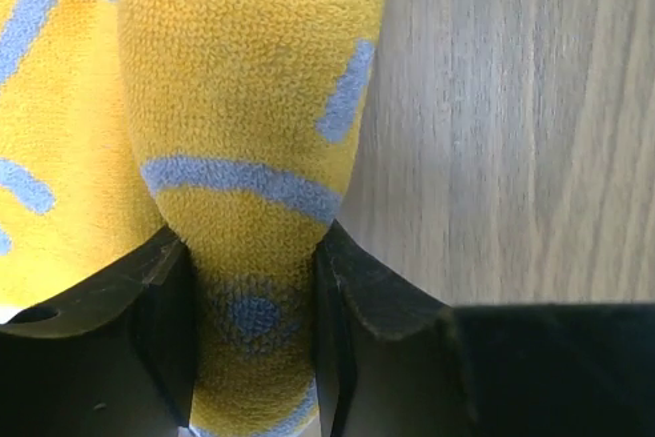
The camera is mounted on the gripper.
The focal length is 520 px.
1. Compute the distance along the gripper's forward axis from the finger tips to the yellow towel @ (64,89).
19 mm more.
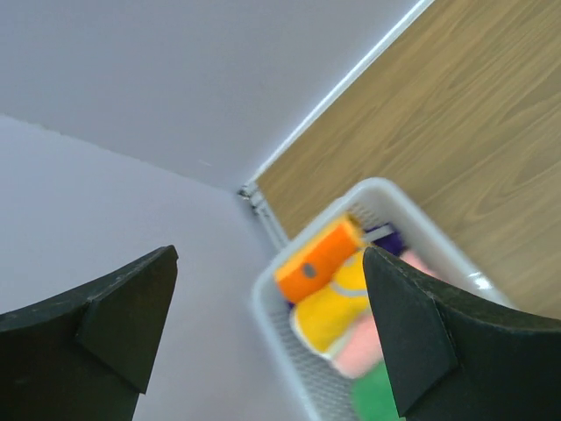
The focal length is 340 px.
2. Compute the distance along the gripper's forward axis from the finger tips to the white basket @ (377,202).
219 mm more.
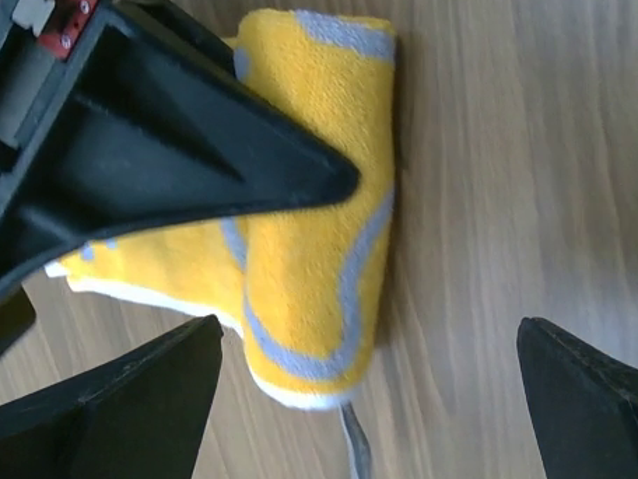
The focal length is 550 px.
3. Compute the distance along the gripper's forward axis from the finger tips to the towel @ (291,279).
29 mm more.
